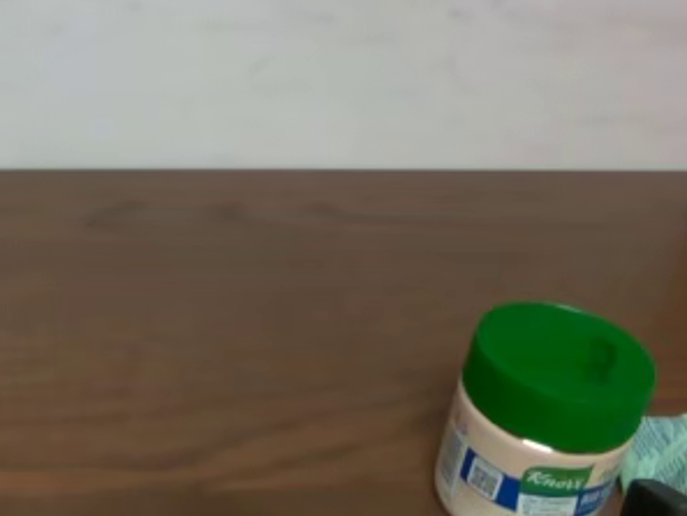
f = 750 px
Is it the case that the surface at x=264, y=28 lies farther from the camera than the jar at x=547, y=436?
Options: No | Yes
Yes
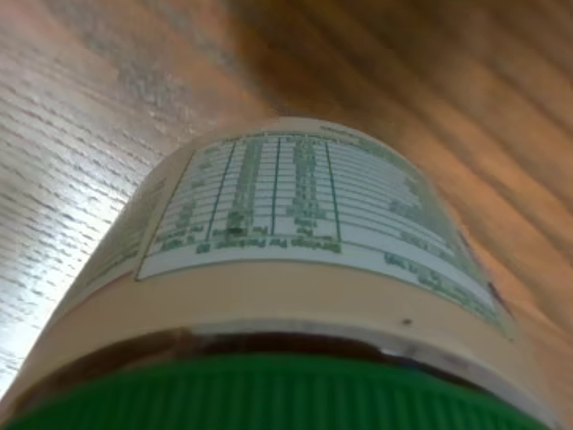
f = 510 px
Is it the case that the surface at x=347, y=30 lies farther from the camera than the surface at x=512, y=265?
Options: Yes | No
No
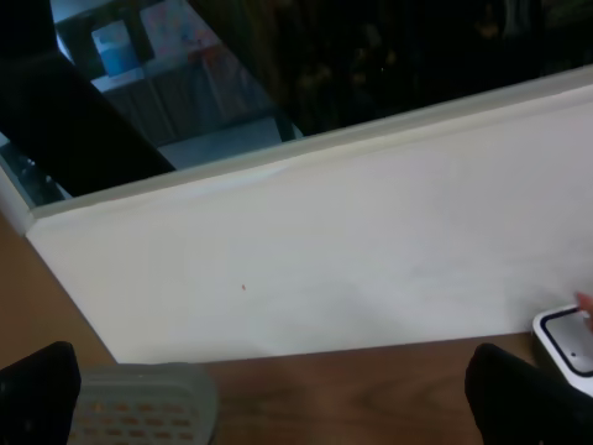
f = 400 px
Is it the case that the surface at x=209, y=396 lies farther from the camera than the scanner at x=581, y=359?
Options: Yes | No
No
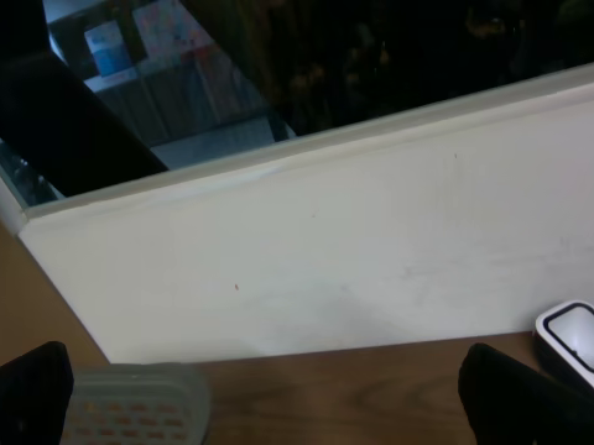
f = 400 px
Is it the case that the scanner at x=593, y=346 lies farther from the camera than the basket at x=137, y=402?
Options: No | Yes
Yes
